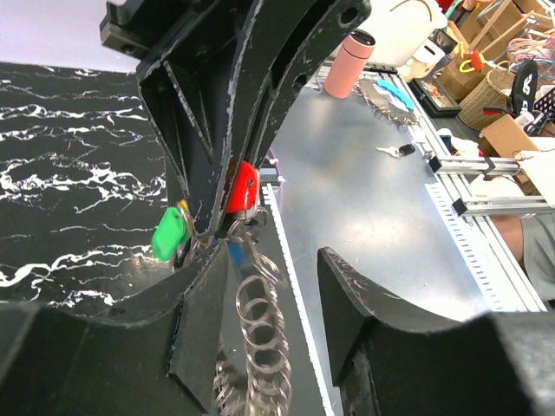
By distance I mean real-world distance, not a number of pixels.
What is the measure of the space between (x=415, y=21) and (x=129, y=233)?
2.629ft

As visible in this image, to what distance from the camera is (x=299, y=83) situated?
5.90 inches

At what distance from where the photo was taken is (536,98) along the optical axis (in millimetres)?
2181

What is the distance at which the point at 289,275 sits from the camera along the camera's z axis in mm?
496

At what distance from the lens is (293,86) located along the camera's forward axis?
149 mm

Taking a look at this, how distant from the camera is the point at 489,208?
678 millimetres

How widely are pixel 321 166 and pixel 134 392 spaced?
0.598 meters

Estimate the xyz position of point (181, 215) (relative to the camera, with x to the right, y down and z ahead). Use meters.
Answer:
(-0.047, 0.002, 0.165)

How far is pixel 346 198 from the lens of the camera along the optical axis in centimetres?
61.4

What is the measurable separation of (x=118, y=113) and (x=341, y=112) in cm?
45.2

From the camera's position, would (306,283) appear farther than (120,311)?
Yes

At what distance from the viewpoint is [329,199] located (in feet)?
1.966

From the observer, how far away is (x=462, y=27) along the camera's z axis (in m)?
3.248

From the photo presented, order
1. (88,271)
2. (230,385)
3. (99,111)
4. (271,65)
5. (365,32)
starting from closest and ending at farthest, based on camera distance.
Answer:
(271,65), (230,385), (88,271), (99,111), (365,32)

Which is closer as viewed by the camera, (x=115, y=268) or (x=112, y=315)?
(x=112, y=315)

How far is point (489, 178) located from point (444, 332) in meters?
0.878

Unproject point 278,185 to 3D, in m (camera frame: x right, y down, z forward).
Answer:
(0.000, -0.044, 0.585)
